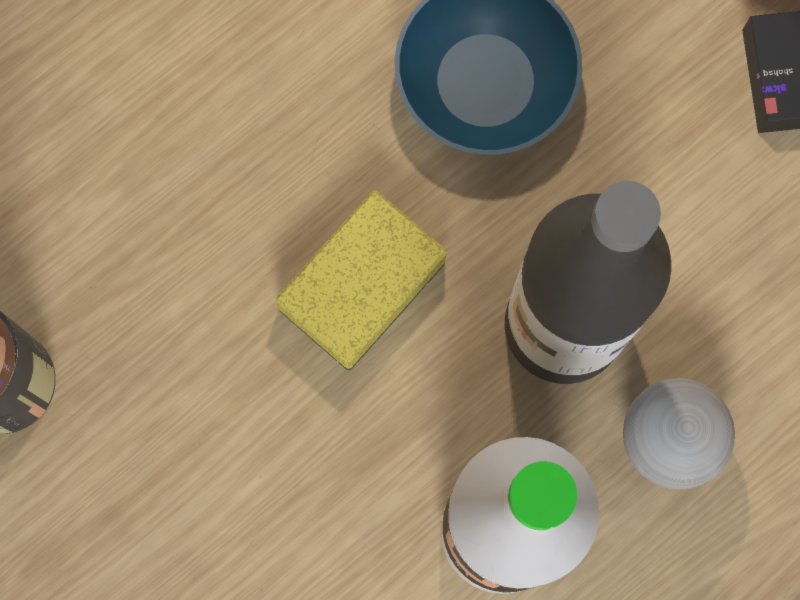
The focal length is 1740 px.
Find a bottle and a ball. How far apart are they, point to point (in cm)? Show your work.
Bottle: pixel (588, 283), depth ~ 87.2 cm
Ball: pixel (678, 433), depth ~ 101.8 cm
Offset in the image plane ~ 11.0 cm
Depth offset = 101.8 - 87.2 = 14.6 cm
Straight-line distance = sqrt(offset in the image plane**2 + depth offset**2) = sqrt(11.0**2 + 14.6**2) = 18.3 cm
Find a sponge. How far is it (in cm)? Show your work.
Location: (361, 280)
Opposite edges: (310, 337), (412, 222)
Size in the image = sqrt((412 - 310)**2 + (337 - 222)**2) = 154 px
Actual size ~ 9.5 cm
Distance = focal length * actual size / size in the image = 1740 * 9.5 / 154 = 107.3 cm
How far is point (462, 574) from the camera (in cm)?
103.1
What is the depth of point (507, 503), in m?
0.805
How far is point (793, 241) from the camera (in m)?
1.107
